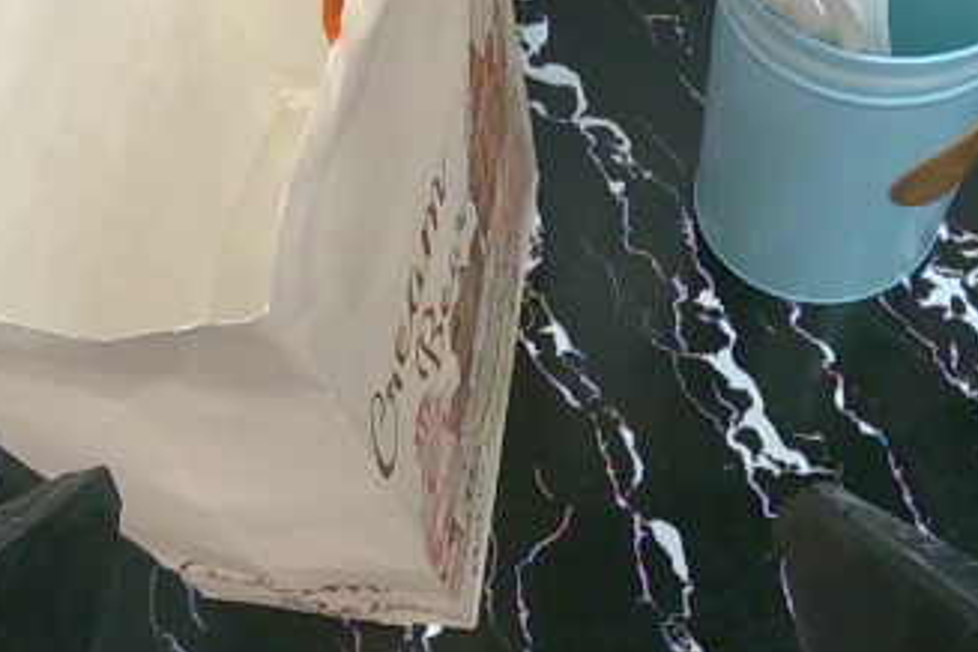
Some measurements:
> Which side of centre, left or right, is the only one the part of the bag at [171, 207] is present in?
Left
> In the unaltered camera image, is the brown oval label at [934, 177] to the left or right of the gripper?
Right
